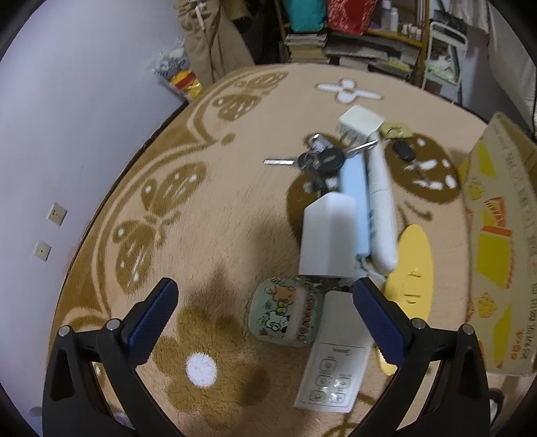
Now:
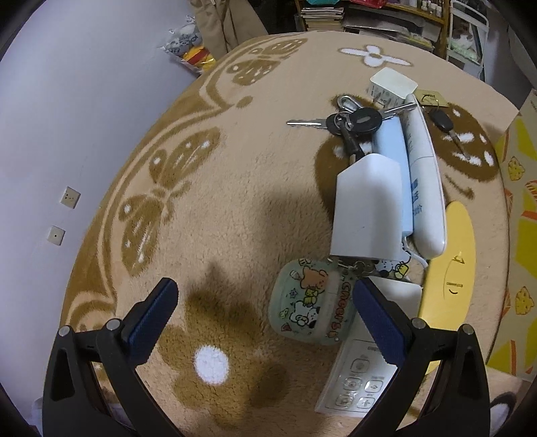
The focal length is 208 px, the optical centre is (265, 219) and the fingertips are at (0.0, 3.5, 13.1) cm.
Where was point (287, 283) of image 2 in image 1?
[262, 297]
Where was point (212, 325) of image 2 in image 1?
[202, 335]
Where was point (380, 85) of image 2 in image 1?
[347, 124]
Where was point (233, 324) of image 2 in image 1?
[219, 333]
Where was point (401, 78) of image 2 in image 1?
[368, 115]
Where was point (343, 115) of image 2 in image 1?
[312, 154]
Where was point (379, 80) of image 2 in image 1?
[347, 119]
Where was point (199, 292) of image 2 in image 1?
[190, 307]
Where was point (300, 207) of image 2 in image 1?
[273, 235]
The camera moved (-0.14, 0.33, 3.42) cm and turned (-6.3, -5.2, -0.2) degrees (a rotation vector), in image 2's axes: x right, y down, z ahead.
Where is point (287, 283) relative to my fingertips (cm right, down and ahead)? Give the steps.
Same point in image 1: (262, 297)
Lens distortion: too large to triangulate
Depth by eye ≈ 12.1 cm
Right of the camera = (x - centre x) * depth / focal length = (287 - 265) * 12.1 / 208 = 1.3 cm
Down from the camera = (y - centre y) * depth / focal length = (283 - 219) * 12.1 / 208 = 3.7 cm
Offset = (right, down, depth) - fingertips = (1.3, 3.7, 12.1) - (0.0, 3.5, 13.1) = (1.3, 0.2, -1.0) cm
Between the fingers? yes
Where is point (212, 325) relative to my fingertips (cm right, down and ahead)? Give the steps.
Same point in image 1: (202, 335)
Lens distortion: too large to triangulate
Depth by eye ≈ 14.9 cm
Right of the camera ≈ -4.3 cm
Down from the camera ≈ 8.6 cm
Offset = (right, down, depth) - fingertips = (-4.3, 8.6, 14.9) - (0.0, 3.5, 13.1) = (-4.3, 5.1, 1.8) cm
Between the fingers? no
